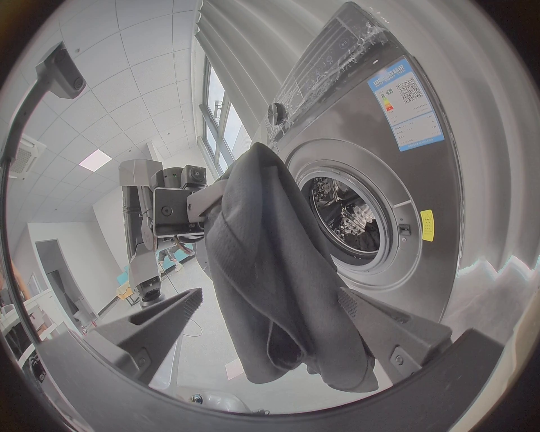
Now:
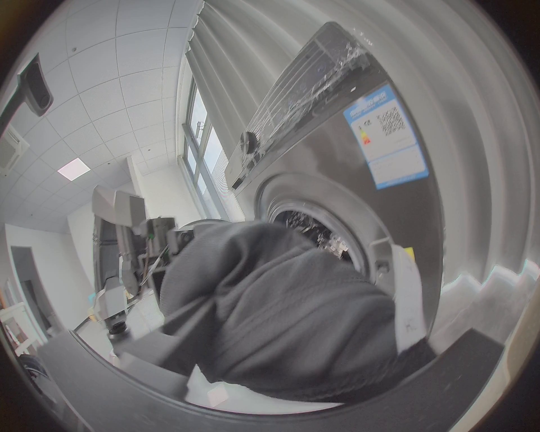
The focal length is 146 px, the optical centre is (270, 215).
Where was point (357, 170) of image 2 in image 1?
[381, 135]
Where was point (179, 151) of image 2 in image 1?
[198, 132]
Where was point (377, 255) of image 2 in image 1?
[399, 218]
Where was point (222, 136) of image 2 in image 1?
[242, 113]
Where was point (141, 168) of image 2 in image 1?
[162, 151]
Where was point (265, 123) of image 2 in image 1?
[293, 93]
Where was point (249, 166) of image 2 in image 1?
[277, 136]
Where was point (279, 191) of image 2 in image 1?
[307, 159]
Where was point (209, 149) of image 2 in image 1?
[228, 127]
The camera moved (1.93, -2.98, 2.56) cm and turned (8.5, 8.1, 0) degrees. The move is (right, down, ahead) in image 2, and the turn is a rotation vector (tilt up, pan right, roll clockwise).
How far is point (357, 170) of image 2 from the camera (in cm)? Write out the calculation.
Same point in image 1: (381, 135)
Lens distortion: too large to triangulate
Depth by eye ≈ 17.6 cm
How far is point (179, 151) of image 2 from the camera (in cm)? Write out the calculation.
Same point in image 1: (198, 132)
Lens distortion: too large to triangulate
Depth by eye ≈ 320.5 cm
